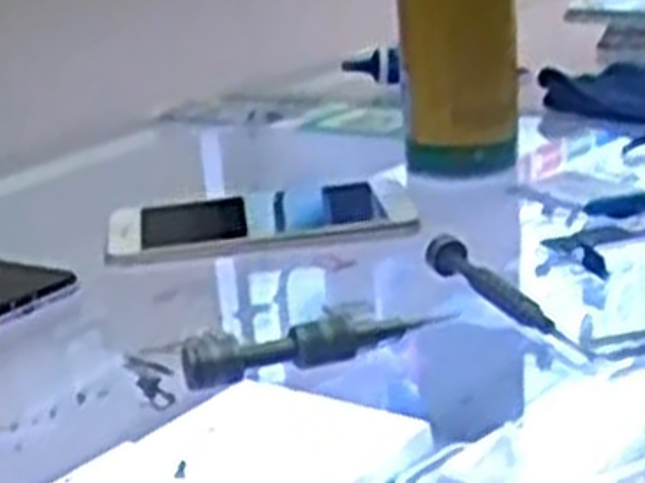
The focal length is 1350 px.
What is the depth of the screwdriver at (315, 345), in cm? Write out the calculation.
Opposite edges: (182, 369), (449, 315)
Real size across the line of sight ≈ 10.6 cm
Apparent size = √((449 - 182)² + (369 - 315)²) = 272 px
Depth = focal length × real size / apparent size = 1350 × 10.6 / 272 = 52.6 cm
